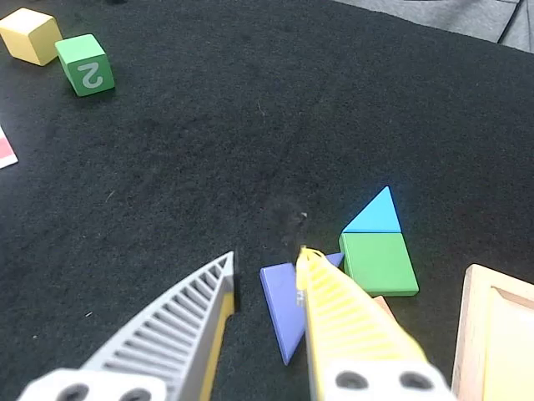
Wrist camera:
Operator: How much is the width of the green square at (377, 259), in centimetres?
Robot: 3.5 centimetres.
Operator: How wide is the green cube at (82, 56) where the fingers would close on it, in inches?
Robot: 1.2 inches.
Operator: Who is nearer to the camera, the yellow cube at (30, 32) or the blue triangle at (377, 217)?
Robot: The blue triangle.
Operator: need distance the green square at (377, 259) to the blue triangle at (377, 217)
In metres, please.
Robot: 0.027 metres.
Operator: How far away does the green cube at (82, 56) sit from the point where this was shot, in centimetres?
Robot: 25.4 centimetres.
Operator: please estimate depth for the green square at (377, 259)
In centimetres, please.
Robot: 19.9 centimetres.
